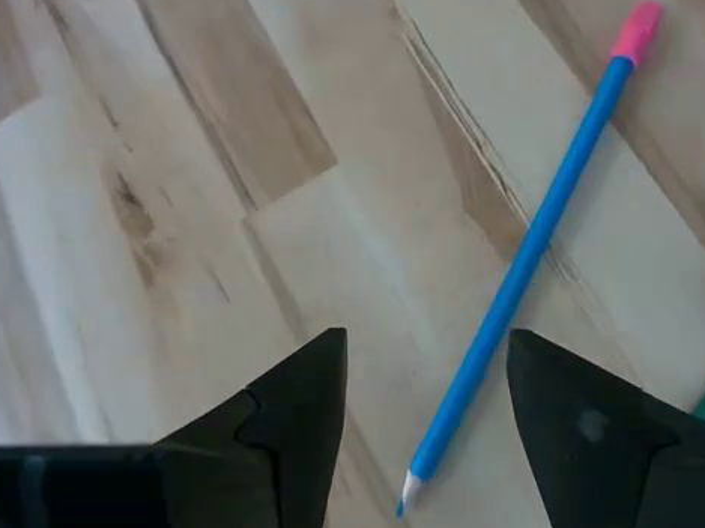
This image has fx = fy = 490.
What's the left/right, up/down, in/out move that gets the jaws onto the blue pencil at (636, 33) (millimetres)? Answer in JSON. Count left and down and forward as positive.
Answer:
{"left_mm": -73, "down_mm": -74, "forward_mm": 85}
